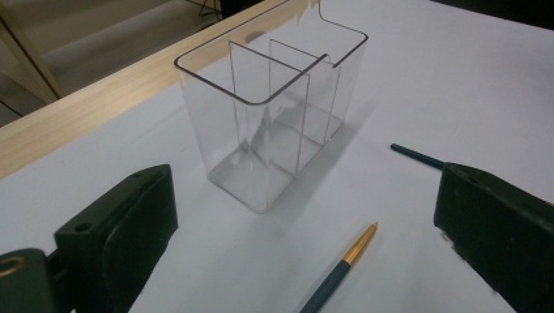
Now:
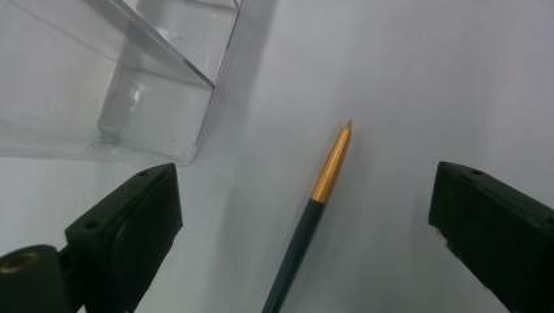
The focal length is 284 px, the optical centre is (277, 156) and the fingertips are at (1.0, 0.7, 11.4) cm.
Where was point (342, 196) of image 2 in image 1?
[363, 270]
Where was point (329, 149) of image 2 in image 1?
[362, 232]
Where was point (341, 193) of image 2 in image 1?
[363, 268]
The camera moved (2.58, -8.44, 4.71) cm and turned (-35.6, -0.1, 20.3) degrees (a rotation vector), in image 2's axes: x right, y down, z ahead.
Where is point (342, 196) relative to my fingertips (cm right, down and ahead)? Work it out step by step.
Match in image 1: (363, 270)
Lens distortion: small
Without the rotation = (363, 270) rotated by (35.6, 0.1, -20.3) degrees = (364, 53)
Parallax in y = 53 - 196 = -143 px
Pixels from centre = 53 - 156 = -103 px
Depth = (focal length × move down - pixels from centre × move ahead) / parallax = (284 × (-8.44) - (-103) × 4.71) / (-143) = (-2396.96 - (-485.13)) / (-143) = -1911.83 / (-143) = 13.4 cm
Right of the camera = (x - centre x) × depth / focal length = (342 - 277) × 13.4 / 284 = 3.1 cm
Down from the camera = (y - centre y) × depth / focal length = (196 - 156) × 13.4 / 284 = 1.9 cm
Offset = (right, down, depth) - fingertips = (3.1, 1.9, 13.4) - (1.0, 0.7, 11.4) = (2.1, 1.2, 2.0) cm
Between the fingers? no
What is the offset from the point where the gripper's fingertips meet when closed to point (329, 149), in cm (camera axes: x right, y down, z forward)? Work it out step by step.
Match in image 1: (362, 232)
Lens distortion: small
Without the rotation = (362, 232) rotated by (35.6, 0.1, -20.3) degrees = (357, 15)
Parallax in y = 15 - 149 = -134 px
Pixels from centre = 15 - 156 = -141 px
Depth = (focal length × move down - pixels from centre × move ahead) / parallax = (284 × (-8.44) - (-141) × 4.71) / (-134) = (-2396.96 - (-664.11)) / (-134) = -1732.85 / (-134) = 12.9 cm
Right of the camera = (x - centre x) × depth / focal length = (329 - 277) × 12.9 / 284 = 2.4 cm
Down from the camera = (y - centre y) × depth / focal length = (149 - 156) × 12.9 / 284 = -0.3 cm
Offset = (right, down, depth) - fingertips = (2.4, -0.3, 12.9) - (1.0, 0.7, 11.4) = (1.4, -1.0, 1.5) cm
Between the fingers? no
